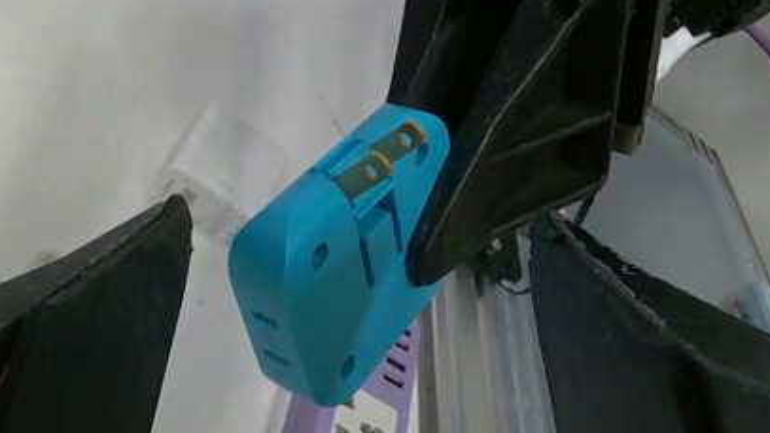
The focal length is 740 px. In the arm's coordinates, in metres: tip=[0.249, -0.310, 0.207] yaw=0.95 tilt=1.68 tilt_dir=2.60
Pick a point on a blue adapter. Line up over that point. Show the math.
Blue adapter: pixel (328, 299)
Going straight down, the gripper lands at: (335, 243)
Gap right in the image ≈ 0.005 m
Gap up in the image ≈ -0.006 m
Image right, in the arm's axes = (cos(yaw), sin(yaw)) = (cos(0.95), sin(0.95)) = (0.582, 0.813)
Image up, in the arm's axes = (-sin(yaw), cos(yaw)) = (-0.813, 0.582)
Move = gap right × image right + gap up × image up = 0.005 × (0.582, 0.813) + (-0.006) × (-0.813, 0.582) = (0.008, 0.001) m
Target = tip + move = (0.249, -0.310) + (0.008, 0.001) = (0.257, -0.309) m
Length of the move = √(0.008² + 0.001²) = 0.008 m
Lined up already (within 0.02 m)? 0.008 < 0.02, so yes
